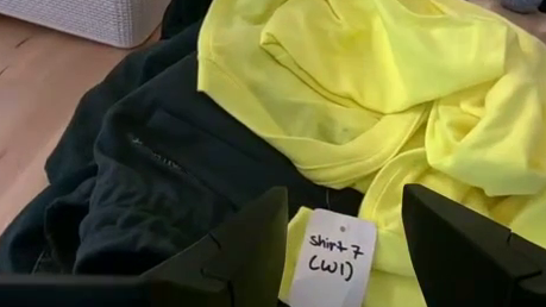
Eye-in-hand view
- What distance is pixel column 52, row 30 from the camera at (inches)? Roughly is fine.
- 17 in.
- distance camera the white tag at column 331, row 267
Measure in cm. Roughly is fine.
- 19 cm.
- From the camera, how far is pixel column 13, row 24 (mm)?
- 440 mm.
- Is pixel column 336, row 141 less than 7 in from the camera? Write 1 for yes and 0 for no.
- 0
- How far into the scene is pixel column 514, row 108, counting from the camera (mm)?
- 188 mm.
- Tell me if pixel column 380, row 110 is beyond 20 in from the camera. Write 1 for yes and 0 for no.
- 0
